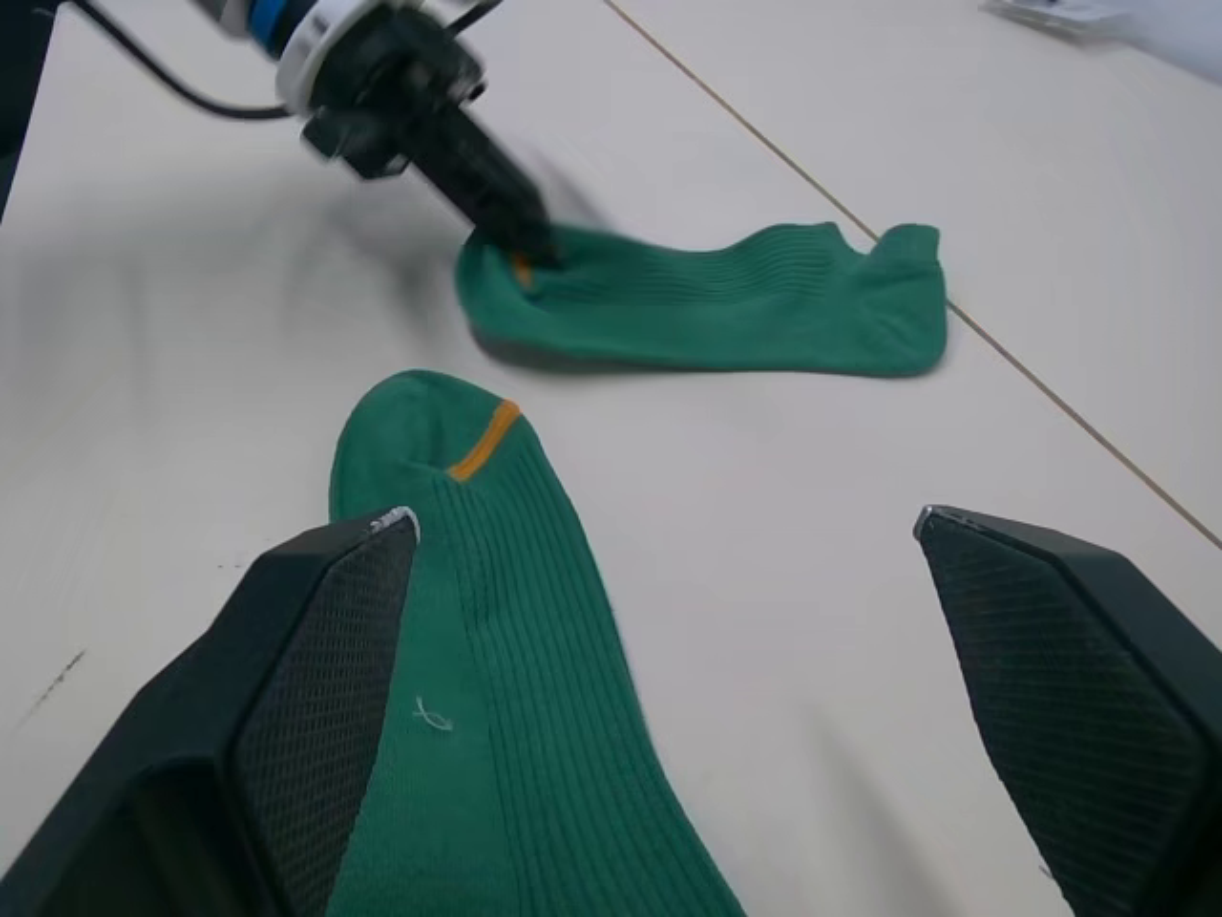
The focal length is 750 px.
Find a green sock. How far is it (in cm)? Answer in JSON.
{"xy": [787, 297], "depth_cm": 32.5}
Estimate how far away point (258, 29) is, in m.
0.279
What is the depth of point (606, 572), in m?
0.223
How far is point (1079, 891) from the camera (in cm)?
7.0
